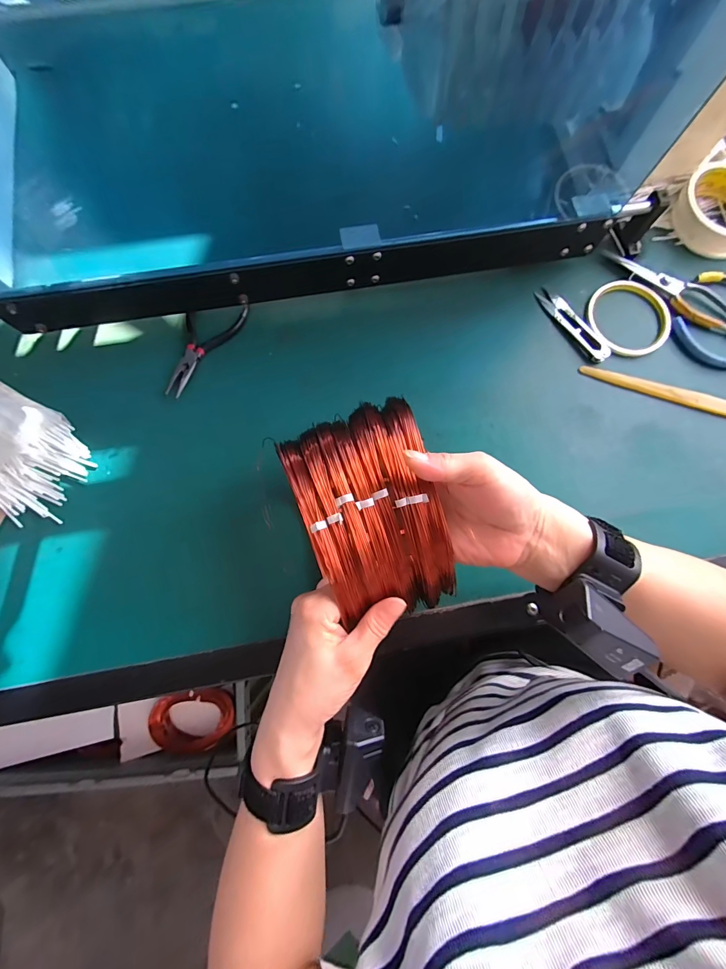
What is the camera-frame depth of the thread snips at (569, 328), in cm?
39.8
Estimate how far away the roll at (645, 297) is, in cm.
40.3
